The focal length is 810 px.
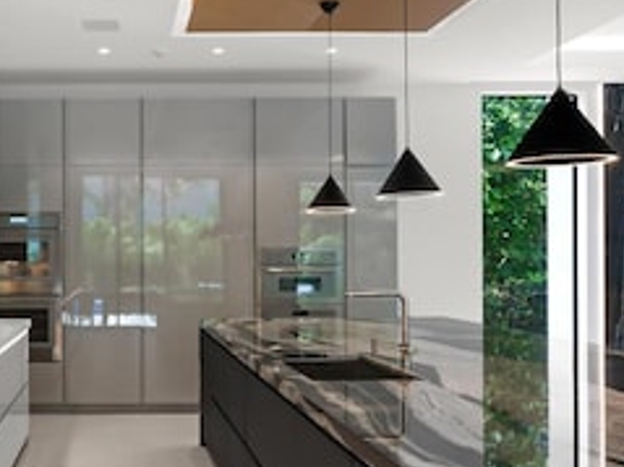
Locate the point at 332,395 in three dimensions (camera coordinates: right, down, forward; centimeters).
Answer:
(4, 45, 229)

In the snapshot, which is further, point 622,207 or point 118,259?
point 622,207

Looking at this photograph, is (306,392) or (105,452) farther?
(105,452)

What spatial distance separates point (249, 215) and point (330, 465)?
172 inches

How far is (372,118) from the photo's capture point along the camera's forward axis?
675 cm

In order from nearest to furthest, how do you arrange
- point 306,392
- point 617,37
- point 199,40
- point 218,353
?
point 306,392, point 218,353, point 199,40, point 617,37

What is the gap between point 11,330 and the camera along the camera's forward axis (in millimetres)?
4570

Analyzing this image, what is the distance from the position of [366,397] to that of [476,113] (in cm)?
558

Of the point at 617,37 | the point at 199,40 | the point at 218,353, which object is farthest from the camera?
the point at 617,37

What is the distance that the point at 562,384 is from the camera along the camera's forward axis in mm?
2513

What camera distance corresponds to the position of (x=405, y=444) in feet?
5.65

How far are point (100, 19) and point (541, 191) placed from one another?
4.51m

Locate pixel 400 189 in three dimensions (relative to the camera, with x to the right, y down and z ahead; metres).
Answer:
(0.40, -0.22, 4.26)

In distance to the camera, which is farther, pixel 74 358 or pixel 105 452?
pixel 74 358

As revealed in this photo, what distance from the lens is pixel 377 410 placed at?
2069 millimetres

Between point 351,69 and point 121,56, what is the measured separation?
1906mm

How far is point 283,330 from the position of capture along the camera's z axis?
14.2ft

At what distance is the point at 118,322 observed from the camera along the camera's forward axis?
6156 mm

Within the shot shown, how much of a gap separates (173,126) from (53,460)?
2.80m

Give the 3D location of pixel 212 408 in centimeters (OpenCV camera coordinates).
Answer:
(-60, 103, 474)

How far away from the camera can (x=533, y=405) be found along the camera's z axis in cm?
217

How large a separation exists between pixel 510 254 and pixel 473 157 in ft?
3.01

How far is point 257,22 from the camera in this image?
15.7 feet
